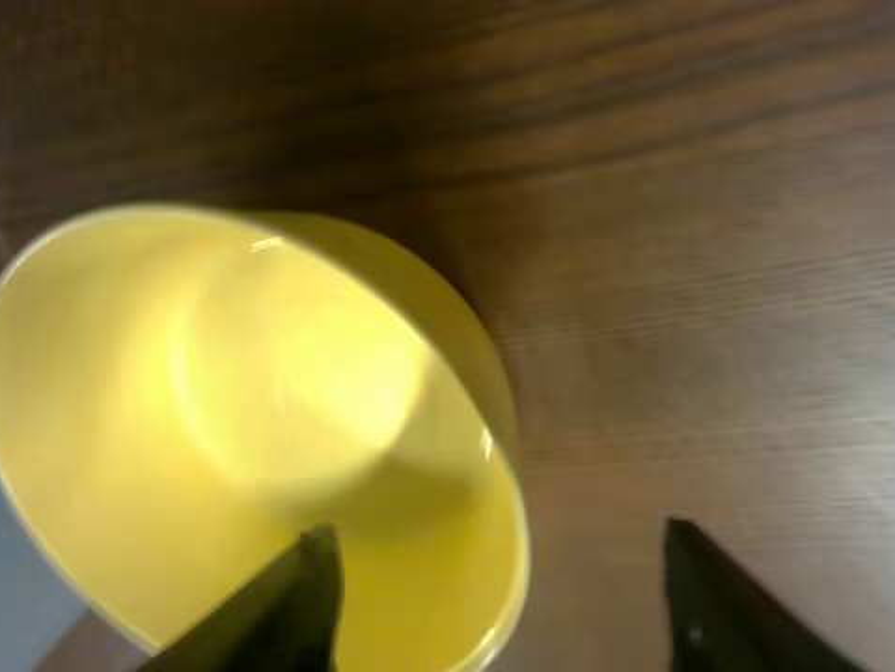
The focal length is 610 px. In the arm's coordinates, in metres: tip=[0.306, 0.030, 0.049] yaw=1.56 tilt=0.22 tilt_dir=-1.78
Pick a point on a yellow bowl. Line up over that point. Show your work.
Yellow bowl: at (243, 389)
Where the gripper would land: (541, 386)
Gap right in the image ≈ -0.083 m
Gap up in the image ≈ -0.010 m
Image right, in the arm's axes = (cos(yaw), sin(yaw)) = (cos(1.56), sin(1.56)) = (0.011, 1.000)
Image up, in the arm's axes = (-sin(yaw), cos(yaw)) = (-1.000, 0.011)
Move = gap right * image right + gap up * image up = -0.083 * (0.011, 1.000) + (-0.010) * (-1.000, 0.011) = (0.009, -0.083) m
Goal = tip + move = (0.306, 0.030) + (0.009, -0.083) = (0.315, -0.053) m
Length of the move = sqrt(0.009^2 + (-0.083)^2) = 0.083 m
Lined up already (within 0.02 m)? 0.083 >= 0.02, so no
